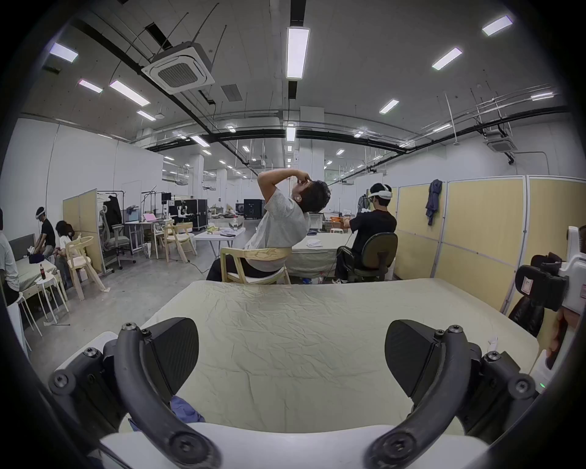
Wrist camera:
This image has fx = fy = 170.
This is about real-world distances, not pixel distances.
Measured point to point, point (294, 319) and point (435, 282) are 117 cm apart.
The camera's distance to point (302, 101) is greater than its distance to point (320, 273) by 340 cm.
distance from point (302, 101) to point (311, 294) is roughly 728 cm
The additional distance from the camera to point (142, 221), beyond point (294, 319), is 186 cm.
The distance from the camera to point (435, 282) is 106 cm.
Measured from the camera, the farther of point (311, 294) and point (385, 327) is point (311, 294).
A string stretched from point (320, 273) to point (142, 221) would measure 348 cm.
